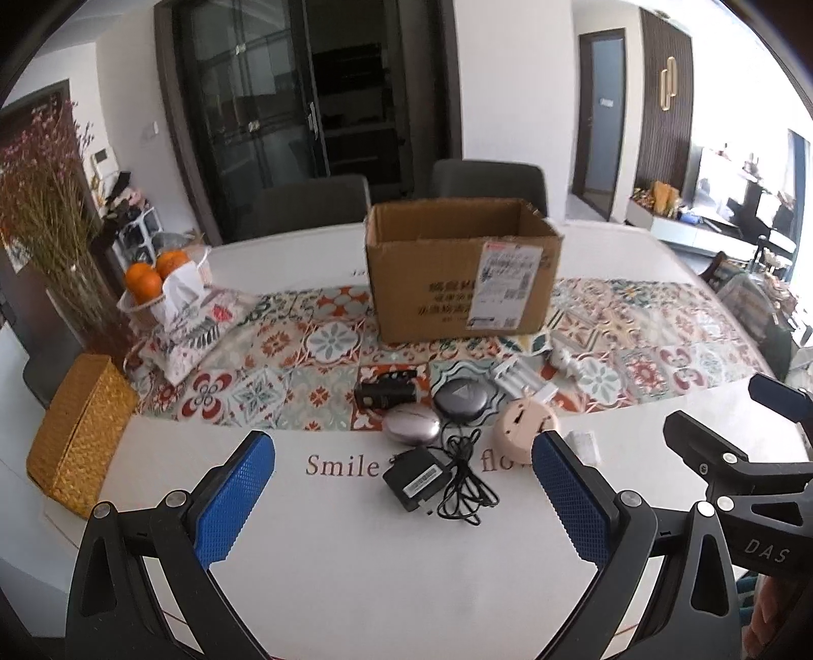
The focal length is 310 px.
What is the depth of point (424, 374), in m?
0.399
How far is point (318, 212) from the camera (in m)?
0.807
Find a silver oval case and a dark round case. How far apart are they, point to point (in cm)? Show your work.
Silver oval case: at (411, 425), depth ≈ 31.6 cm
Dark round case: at (460, 400), depth ≈ 33.5 cm
Difference in the image plane ≈ 5.8 cm
Depth difference = 33.5 − 31.6 = 1.9 cm
Distance = √(difference in the image plane² + depth difference²) = √(5.8² + 1.9²) = 6.1 cm
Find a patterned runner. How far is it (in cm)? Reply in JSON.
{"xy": [304, 355], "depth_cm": 44.1}
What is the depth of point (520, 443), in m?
0.283
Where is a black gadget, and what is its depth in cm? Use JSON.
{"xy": [384, 392], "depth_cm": 34.9}
